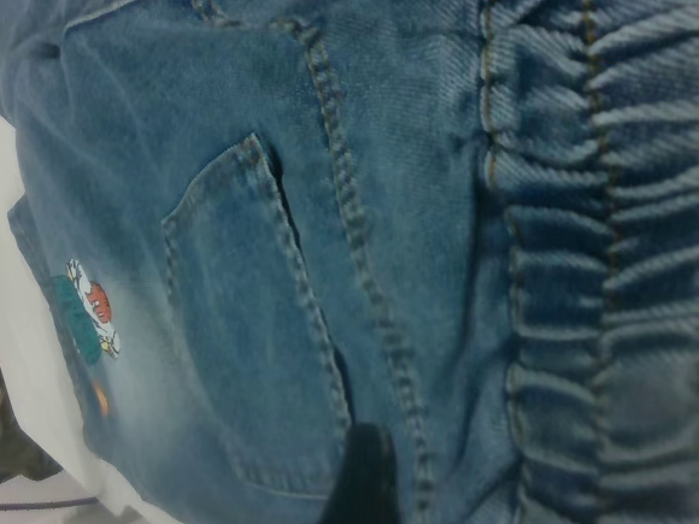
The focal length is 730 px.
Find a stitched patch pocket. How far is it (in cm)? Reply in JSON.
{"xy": [245, 304], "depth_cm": 26.0}
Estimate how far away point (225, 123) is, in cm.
23.0
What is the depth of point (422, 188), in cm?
16.4
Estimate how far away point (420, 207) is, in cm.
16.7
